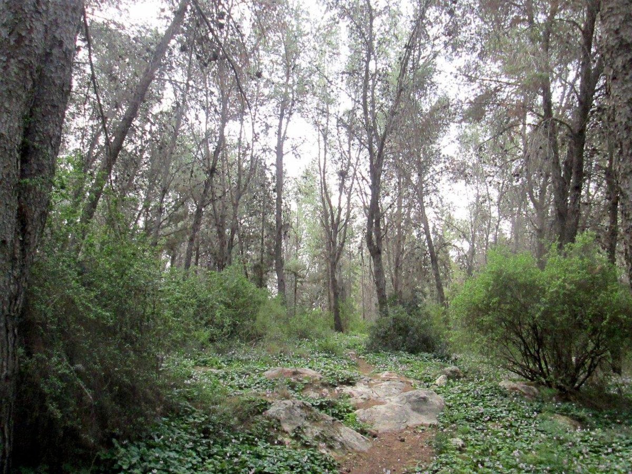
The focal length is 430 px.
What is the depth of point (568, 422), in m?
5.355
